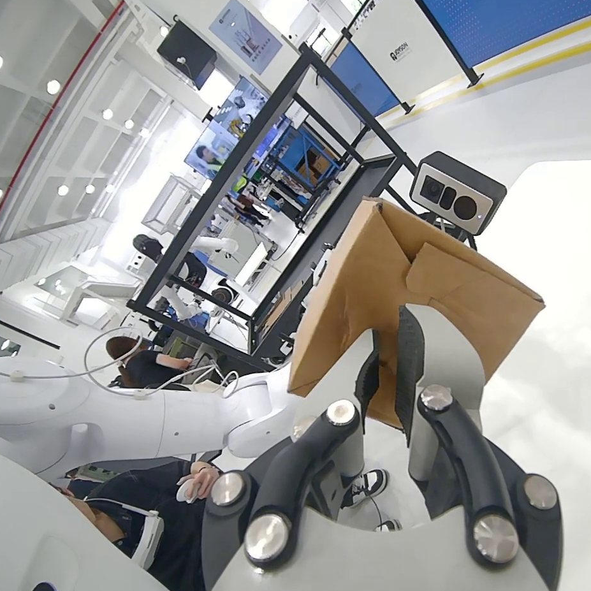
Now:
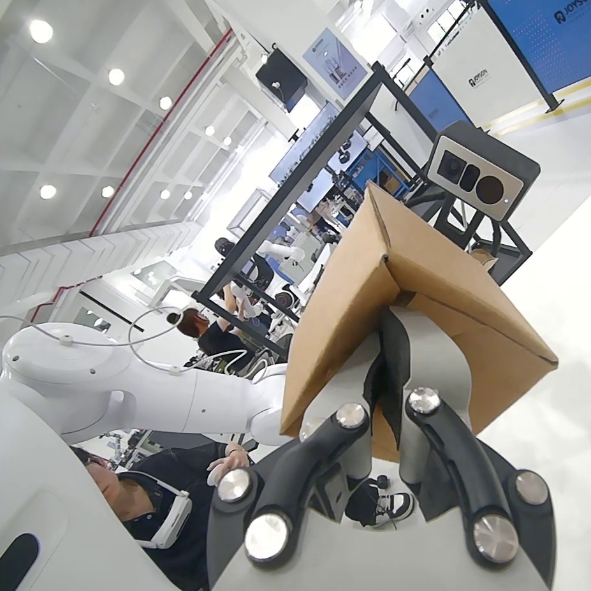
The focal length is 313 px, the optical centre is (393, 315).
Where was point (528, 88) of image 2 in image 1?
[448, 62]
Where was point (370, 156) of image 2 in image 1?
[295, 134]
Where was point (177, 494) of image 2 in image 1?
[146, 514]
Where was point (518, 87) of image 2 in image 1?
[439, 60]
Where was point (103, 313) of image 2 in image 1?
[10, 334]
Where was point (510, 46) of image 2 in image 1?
[432, 19]
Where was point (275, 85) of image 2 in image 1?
[181, 60]
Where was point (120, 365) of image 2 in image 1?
[80, 396]
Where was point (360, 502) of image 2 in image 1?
hidden
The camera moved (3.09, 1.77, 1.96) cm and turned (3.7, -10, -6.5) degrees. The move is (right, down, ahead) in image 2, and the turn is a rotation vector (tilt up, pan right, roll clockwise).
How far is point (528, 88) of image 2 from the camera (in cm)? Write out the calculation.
In image 1: (448, 62)
Lens distortion: too large to triangulate
Depth ~ 264.7 cm
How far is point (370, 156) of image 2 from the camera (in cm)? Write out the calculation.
In image 1: (295, 134)
Lens distortion: too large to triangulate
Depth ~ 380.4 cm
